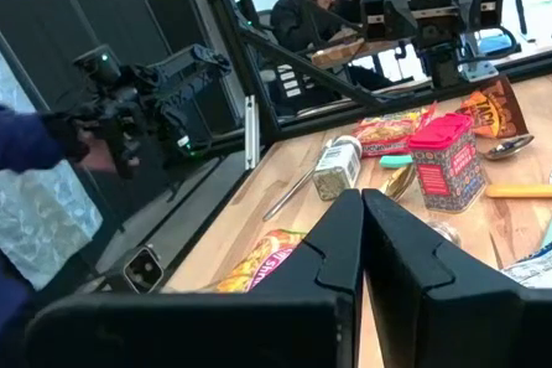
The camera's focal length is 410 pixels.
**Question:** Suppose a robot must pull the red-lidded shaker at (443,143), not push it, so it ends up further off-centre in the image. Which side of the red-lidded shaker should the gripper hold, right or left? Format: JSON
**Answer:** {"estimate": "right"}

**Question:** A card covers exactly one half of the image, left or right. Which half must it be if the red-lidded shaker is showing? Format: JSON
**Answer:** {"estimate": "left"}

